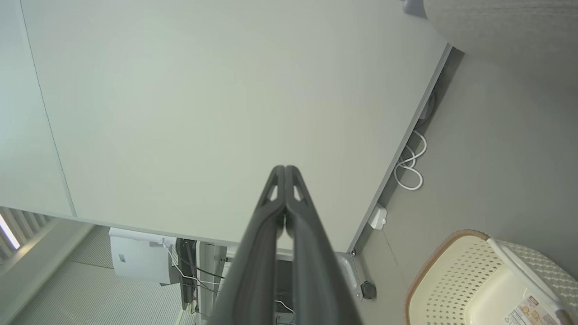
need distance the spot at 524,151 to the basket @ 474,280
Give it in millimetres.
289 millimetres
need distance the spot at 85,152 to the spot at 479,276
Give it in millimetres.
1152 millimetres
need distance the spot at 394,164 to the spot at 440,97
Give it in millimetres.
255 millimetres
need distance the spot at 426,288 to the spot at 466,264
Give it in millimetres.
97 millimetres
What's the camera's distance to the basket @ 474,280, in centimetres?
44.7 centimetres
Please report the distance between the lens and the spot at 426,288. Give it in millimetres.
466 millimetres
